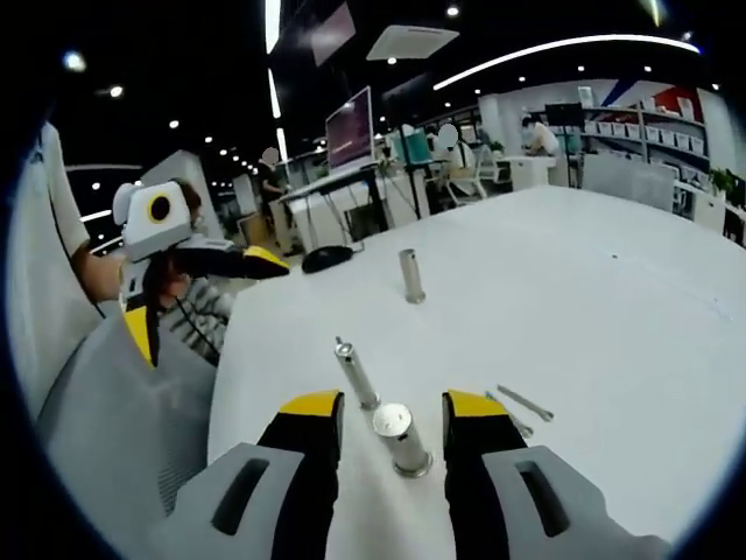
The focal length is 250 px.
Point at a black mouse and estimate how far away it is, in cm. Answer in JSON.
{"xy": [324, 257], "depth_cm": 48.3}
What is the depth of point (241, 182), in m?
4.375
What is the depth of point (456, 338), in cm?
23.2
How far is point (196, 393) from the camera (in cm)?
21.6
